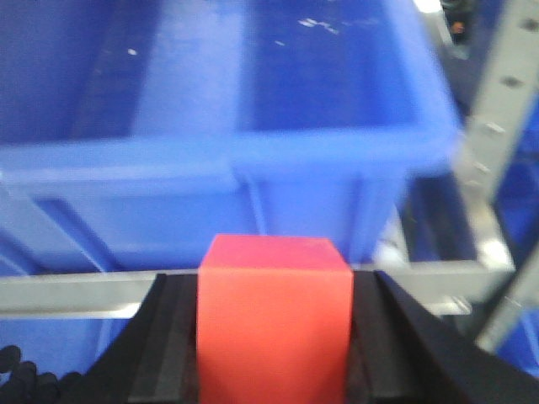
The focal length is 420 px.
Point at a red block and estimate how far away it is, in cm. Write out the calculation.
Position in the image: (274, 310)
Edge pixels: (197, 318), (349, 323)
Apparent span = sqrt((349 - 197)^2 + (323 - 318)^2) = 152 px
Actual span: about 3.3 cm
Distance = focal length * actual span / apparent span = 420 * 3.3 / 152 = 9.1 cm
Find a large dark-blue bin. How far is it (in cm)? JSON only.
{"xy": [167, 124], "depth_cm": 47.4}
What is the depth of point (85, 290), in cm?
36.5
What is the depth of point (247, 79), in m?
0.507
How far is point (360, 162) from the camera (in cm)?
22.3
